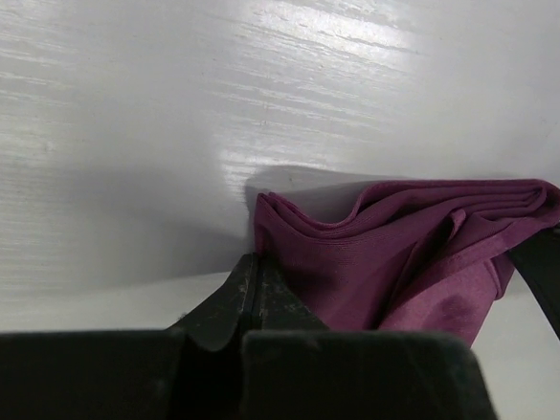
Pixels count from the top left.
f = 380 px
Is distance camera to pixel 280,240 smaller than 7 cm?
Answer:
nope
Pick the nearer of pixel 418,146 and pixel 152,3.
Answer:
pixel 152,3
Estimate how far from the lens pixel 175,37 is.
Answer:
10.5 cm
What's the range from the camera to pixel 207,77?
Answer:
11.3 cm
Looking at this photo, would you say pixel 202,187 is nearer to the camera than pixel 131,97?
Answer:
nope
